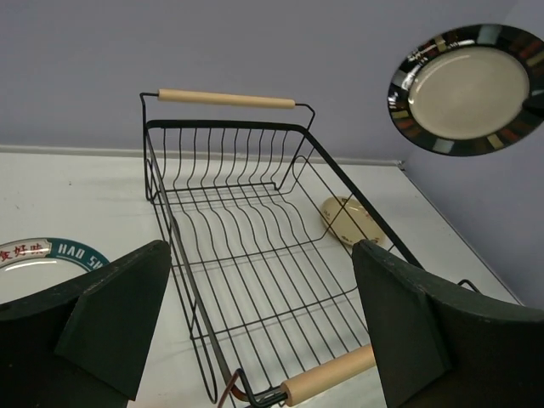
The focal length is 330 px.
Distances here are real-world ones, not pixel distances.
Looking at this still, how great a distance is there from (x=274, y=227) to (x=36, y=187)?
1.369ft

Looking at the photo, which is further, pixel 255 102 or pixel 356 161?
pixel 356 161

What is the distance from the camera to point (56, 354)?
7.3 cm

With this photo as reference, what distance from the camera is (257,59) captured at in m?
0.650

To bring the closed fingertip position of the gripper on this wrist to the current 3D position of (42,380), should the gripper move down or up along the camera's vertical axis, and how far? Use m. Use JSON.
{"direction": "down", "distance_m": 0.020}

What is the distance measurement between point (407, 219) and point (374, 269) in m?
0.750

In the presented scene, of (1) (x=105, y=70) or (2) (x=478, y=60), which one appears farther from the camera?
(1) (x=105, y=70)

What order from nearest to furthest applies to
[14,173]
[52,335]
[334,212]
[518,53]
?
[52,335] → [518,53] → [14,173] → [334,212]

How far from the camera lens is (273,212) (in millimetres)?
670

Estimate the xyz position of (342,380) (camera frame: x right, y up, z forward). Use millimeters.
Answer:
(56, -142, 274)

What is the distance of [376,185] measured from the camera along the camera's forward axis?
881 millimetres

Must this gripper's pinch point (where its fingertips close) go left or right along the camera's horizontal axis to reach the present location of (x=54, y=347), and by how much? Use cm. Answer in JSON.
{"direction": "left", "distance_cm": 4.3}

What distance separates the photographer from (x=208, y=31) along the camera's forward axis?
0.584 m

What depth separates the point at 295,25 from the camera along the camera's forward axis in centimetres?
62.6

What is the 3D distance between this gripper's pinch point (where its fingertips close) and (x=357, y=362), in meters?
0.191

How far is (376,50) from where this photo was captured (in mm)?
723

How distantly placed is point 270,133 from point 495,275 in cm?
61.4

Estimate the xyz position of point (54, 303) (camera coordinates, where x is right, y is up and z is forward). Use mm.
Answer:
(-52, -23, 78)

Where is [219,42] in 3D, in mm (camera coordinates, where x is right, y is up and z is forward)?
(-100, 303, 604)

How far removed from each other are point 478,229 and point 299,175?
50.1cm

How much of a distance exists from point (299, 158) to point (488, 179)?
475mm

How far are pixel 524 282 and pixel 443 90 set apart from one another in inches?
20.98

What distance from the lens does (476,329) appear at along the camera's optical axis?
60 mm

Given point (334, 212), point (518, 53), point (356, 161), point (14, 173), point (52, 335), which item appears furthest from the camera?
point (356, 161)

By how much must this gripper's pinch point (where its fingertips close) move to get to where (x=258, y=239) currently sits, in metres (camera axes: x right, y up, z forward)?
(-0.023, -0.040, 0.467)

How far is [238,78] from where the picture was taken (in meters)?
0.664
